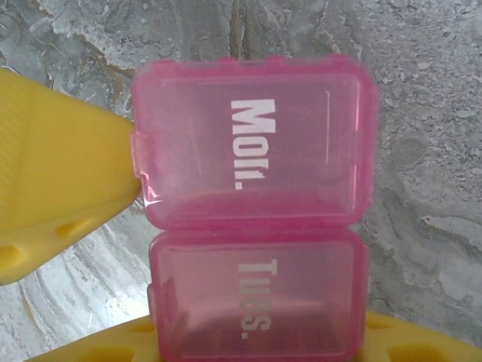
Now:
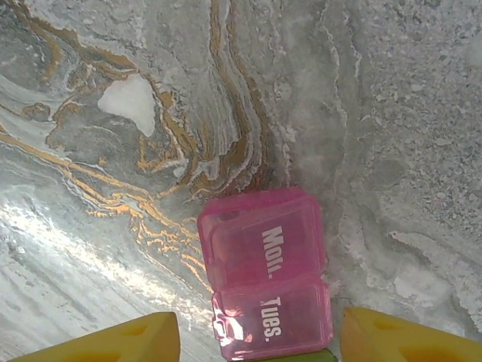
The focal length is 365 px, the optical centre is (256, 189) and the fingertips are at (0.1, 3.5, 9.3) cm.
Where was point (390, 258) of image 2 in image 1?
[428, 248]
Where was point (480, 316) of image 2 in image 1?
out of view
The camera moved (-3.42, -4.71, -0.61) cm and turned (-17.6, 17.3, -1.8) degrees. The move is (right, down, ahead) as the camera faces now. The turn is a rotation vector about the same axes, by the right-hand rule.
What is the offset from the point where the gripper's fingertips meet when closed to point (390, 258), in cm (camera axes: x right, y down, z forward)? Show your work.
Same point in image 1: (428, 248)
Lens distortion: small
Without the rotation = (428, 248) rotated by (17.6, -17.3, 1.8) degrees = (306, 137)
Disparity in y = 137 - 258 = -121 px
Pixels from centre = 137 - 189 = -52 px
Depth = (focal length * move down - pixels from centre * move ahead) / disparity = (365 * (-4.71) - (-52) * (-0.61)) / (-121) = (-1719.15 - 31.72) / (-121) = -1750.87 / (-121) = 14.5 cm
Right of the camera = (x - centre x) * depth / focal length = (390 - 256) * 14.5 / 365 = 5.3 cm
Down from the camera = (y - centre y) * depth / focal length = (258 - 189) * 14.5 / 365 = 2.7 cm
Offset = (right, down, depth) - fingertips = (5.3, 2.7, 14.5) - (0.1, 3.5, 9.3) = (5.2, -0.8, 5.2) cm
Would closing now pinch that exact spot? no
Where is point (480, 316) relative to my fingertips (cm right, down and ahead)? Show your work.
Same point in image 1: out of view, so can't triangulate
Depth ≈ 15.3 cm
Right of the camera = (x - centre x) * depth / focal length = (480 - 256) * 15.3 / 365 = 9.4 cm
Down from the camera = (y - centre y) * depth / focal length = (316 - 189) * 15.3 / 365 = 5.3 cm
Offset = (right, down, depth) - fingertips = (9.4, 5.3, 15.3) - (0.1, 3.5, 9.3) = (9.3, 1.8, 6.0) cm
Would closing now pinch that exact spot? no
